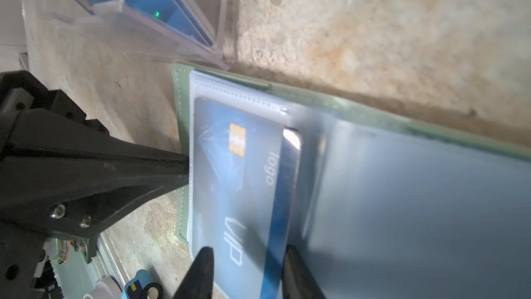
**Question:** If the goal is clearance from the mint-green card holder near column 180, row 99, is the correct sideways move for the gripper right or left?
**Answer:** right

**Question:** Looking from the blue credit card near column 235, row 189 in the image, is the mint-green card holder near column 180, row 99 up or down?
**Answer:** up

